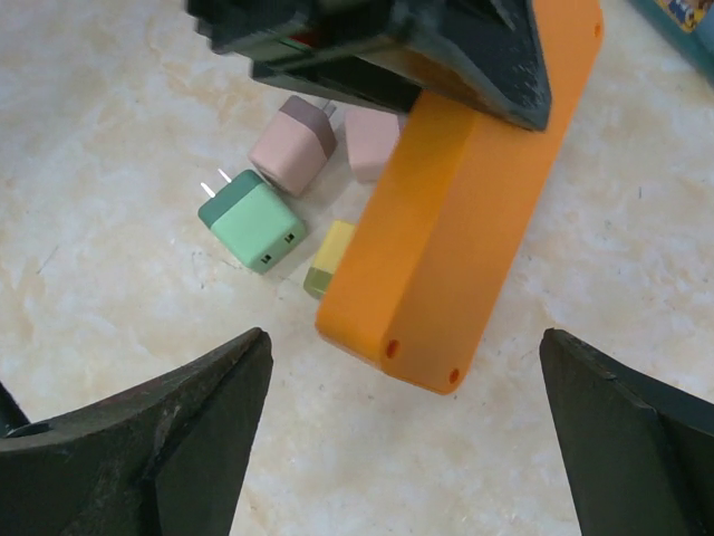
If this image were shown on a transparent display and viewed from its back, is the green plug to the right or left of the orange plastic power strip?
right
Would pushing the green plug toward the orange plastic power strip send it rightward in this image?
yes
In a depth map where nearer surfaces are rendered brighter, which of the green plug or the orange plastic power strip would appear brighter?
the orange plastic power strip
